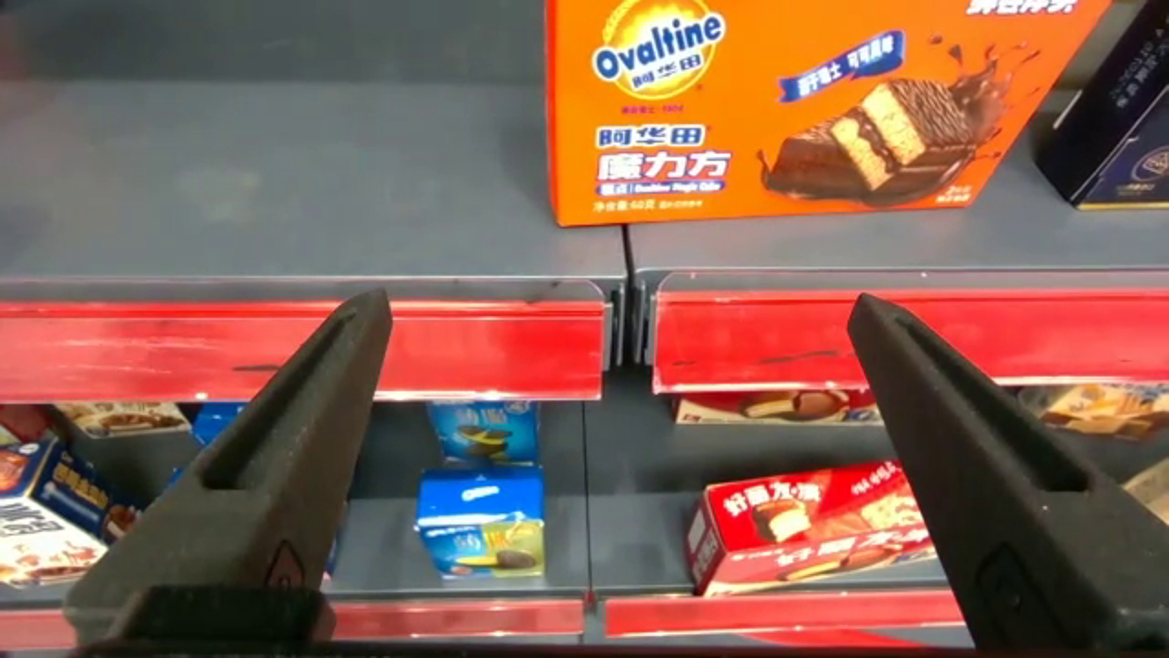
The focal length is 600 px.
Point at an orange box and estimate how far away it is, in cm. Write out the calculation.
Position in the image: (786, 110)
Edge pixels: (548, 113), (1031, 113)
Size in pixels = 1031 - 548 = 483 px
Physical size ≈ 17.5 cm
Distance from the camera = focal length · physical size / size in pixels = 600 · 17.5 / 483 = 21.7 cm
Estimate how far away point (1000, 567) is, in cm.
7.9
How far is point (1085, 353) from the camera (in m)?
0.231
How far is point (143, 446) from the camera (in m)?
0.596
